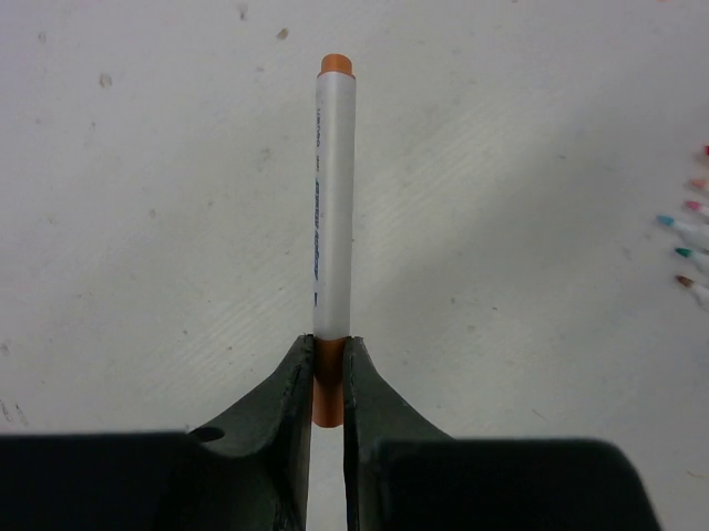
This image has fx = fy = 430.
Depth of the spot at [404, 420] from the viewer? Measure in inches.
3 inches
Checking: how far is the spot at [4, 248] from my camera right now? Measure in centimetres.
25 centimetres
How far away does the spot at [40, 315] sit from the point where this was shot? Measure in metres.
0.25 metres
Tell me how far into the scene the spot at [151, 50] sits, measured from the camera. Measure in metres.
0.25 metres
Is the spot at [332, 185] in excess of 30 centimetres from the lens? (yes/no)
no
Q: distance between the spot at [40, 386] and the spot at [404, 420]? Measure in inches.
10 inches
